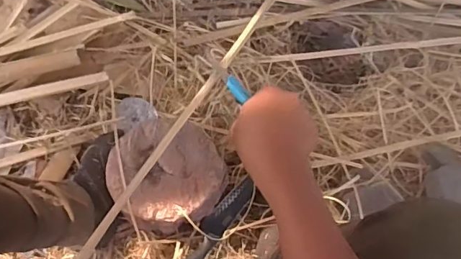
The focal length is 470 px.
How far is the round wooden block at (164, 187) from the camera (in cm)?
89.3
